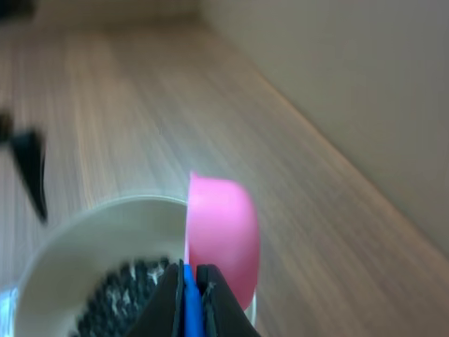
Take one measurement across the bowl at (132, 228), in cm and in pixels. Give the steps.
Real size ≈ 14.6 cm
Edge pixels: (15, 313), (182, 201)
Size in the image = √((182 - 15)² + (313 - 201)²) = 201 px
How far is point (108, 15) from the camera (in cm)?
77.7
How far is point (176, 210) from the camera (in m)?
0.277
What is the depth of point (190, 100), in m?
0.532
